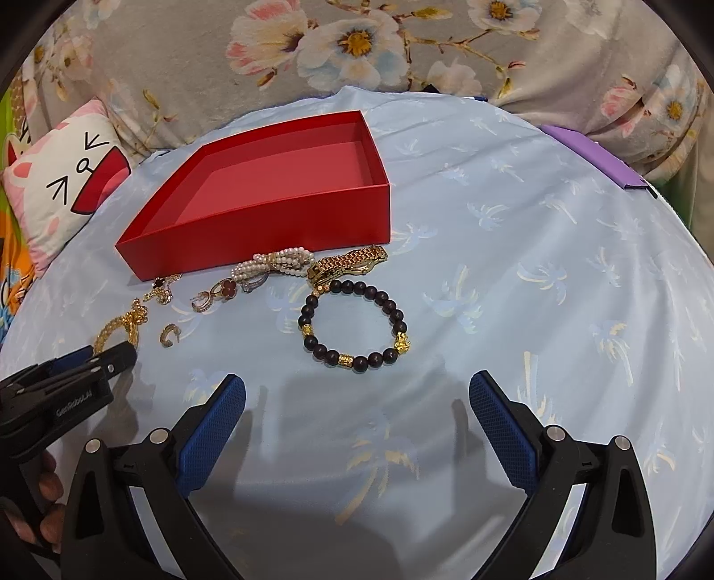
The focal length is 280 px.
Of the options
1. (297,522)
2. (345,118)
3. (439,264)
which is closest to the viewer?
(297,522)

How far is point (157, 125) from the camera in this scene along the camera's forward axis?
436 millimetres

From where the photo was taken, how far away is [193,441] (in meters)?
0.06

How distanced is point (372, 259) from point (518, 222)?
14.2cm

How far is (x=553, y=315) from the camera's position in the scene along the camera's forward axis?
15.0 centimetres

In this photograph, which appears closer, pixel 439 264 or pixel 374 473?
pixel 374 473

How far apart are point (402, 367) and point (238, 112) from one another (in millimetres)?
643

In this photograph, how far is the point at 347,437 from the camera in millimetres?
121

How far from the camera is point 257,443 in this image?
120mm

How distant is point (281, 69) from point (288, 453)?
0.63 meters

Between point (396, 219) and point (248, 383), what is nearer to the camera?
point (248, 383)

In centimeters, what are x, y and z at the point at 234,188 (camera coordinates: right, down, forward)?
(-15.3, -13.8, 29.8)

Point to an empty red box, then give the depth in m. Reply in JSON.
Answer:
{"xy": [277, 187], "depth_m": 0.282}

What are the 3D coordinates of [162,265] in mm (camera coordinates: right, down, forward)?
(-172, -31, 196)

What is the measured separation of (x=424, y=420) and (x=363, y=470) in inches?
1.49

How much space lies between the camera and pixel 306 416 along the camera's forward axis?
129 millimetres

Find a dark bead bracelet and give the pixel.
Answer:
(353, 325)

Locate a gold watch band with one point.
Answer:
[349,264]

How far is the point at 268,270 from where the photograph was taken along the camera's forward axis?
0.636 feet

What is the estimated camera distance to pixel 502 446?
0.252 ft
